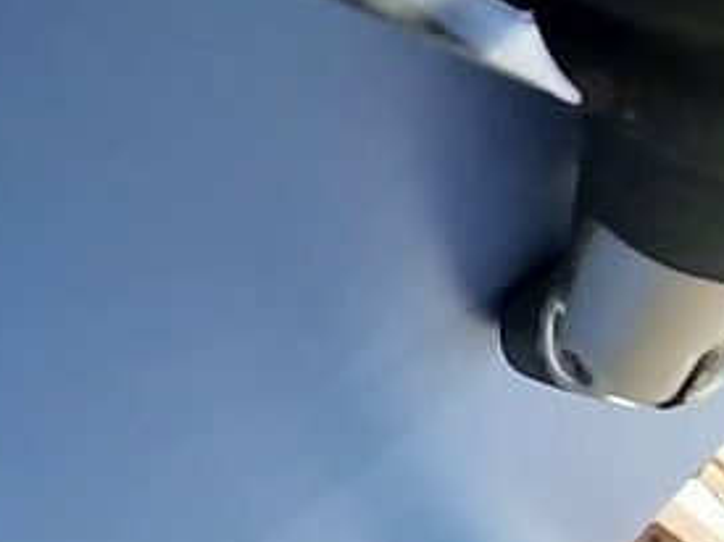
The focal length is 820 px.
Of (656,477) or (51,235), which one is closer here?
(51,235)

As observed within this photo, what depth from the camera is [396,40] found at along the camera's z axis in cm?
8.0

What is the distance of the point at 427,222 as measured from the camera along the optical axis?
9.8cm

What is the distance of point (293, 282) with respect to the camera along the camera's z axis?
9.1cm

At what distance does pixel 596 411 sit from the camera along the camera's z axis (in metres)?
0.159

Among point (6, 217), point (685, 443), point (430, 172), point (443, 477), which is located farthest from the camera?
point (685, 443)

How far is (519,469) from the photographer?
153 millimetres

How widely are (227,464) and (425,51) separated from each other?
56 mm

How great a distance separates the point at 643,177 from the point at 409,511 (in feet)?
0.249

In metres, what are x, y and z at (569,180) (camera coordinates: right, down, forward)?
(0.027, -0.012, 0.108)

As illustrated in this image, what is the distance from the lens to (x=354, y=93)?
0.260ft

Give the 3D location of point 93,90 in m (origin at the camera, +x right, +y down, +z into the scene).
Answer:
(-0.021, -0.014, 0.064)

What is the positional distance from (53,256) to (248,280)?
0.022 meters

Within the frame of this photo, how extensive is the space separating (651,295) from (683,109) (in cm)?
2.4

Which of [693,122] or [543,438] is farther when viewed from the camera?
[543,438]

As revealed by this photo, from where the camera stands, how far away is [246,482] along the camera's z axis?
4.22 inches

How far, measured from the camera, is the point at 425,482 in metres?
0.135

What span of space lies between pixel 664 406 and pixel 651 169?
37 millimetres

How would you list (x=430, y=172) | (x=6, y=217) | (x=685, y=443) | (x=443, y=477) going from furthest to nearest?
(x=685, y=443)
(x=443, y=477)
(x=430, y=172)
(x=6, y=217)

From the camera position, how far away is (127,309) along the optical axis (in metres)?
0.079

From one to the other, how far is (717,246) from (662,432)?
104 millimetres

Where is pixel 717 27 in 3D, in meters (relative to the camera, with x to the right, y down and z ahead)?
(0.028, -0.020, 0.068)

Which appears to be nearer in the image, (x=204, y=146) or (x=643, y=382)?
(x=204, y=146)
